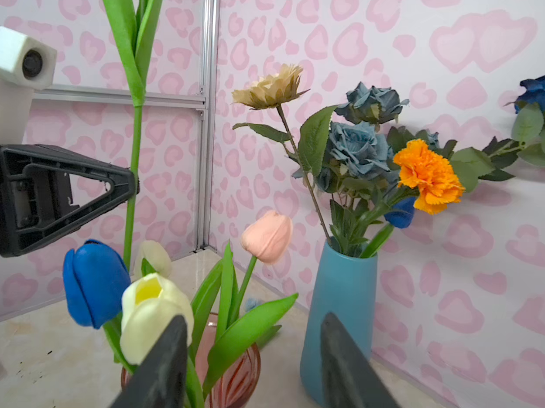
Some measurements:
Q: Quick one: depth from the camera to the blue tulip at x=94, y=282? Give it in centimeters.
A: Maybe 15.8 cm.
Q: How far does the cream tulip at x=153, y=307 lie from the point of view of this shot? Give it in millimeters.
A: Maybe 124 mm.
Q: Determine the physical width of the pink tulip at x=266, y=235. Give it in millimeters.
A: Just about 34 mm.
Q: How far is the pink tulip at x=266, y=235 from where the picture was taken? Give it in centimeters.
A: The pink tulip at x=266, y=235 sits about 23.9 cm away.
